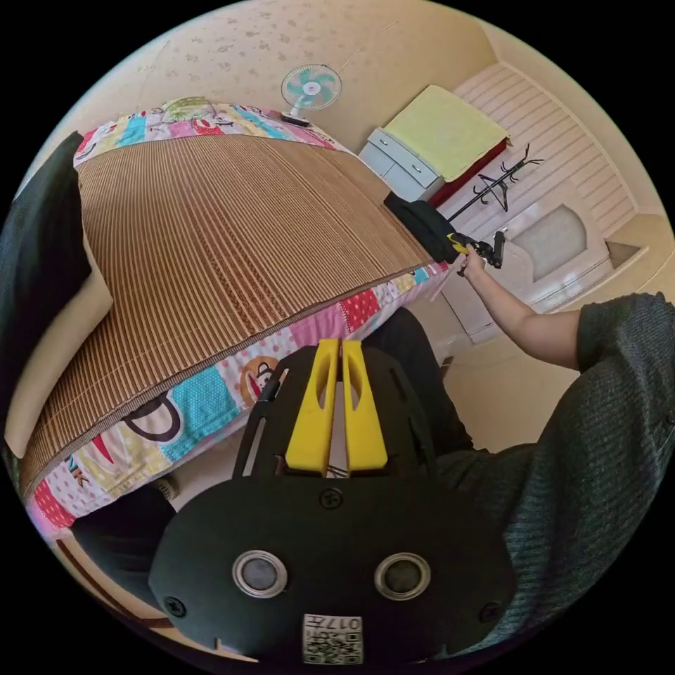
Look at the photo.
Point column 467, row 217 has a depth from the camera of 163 centimeters.
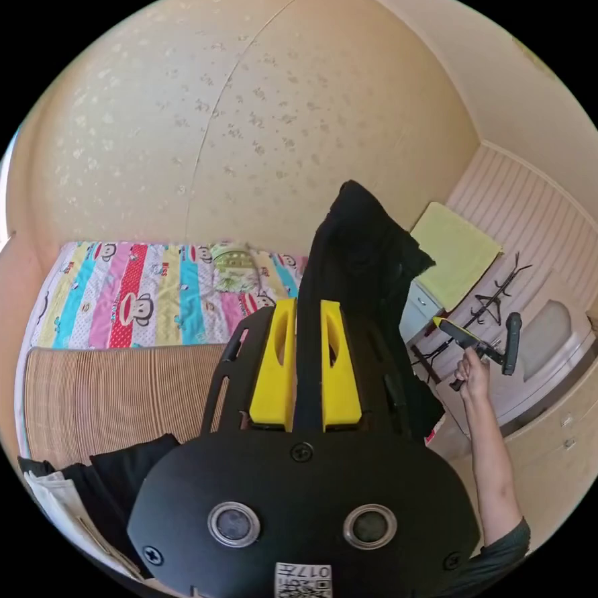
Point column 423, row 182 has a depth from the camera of 152 centimeters.
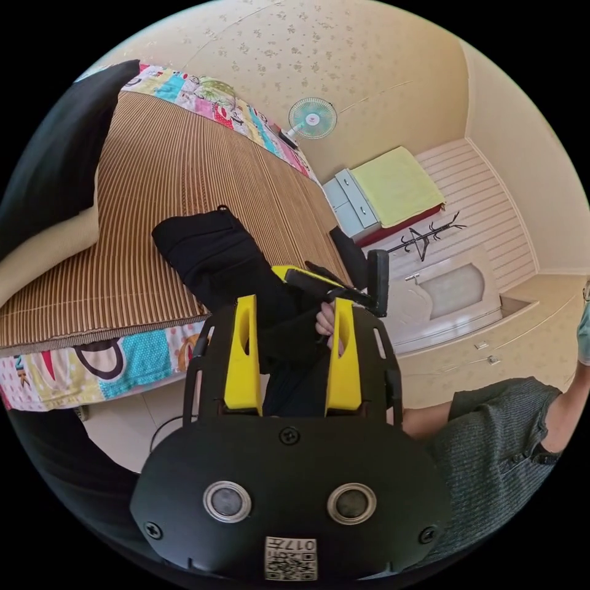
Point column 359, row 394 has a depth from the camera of 6 centimeters.
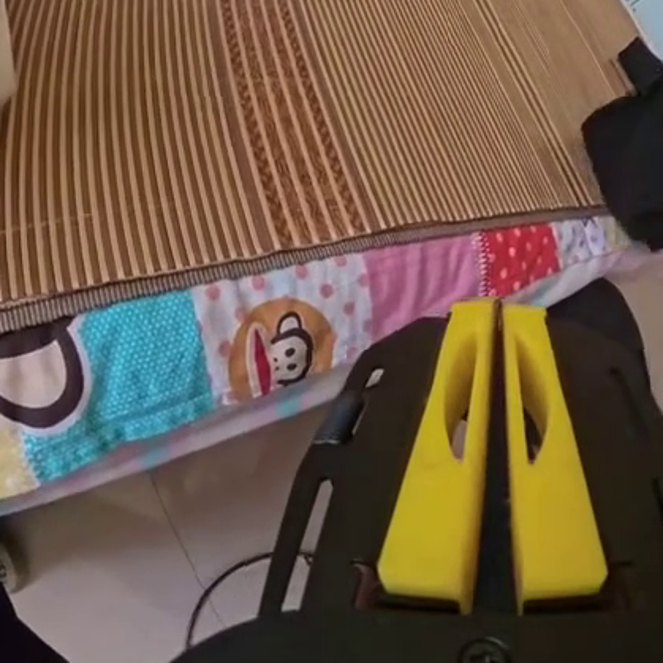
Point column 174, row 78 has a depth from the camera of 31 centimeters.
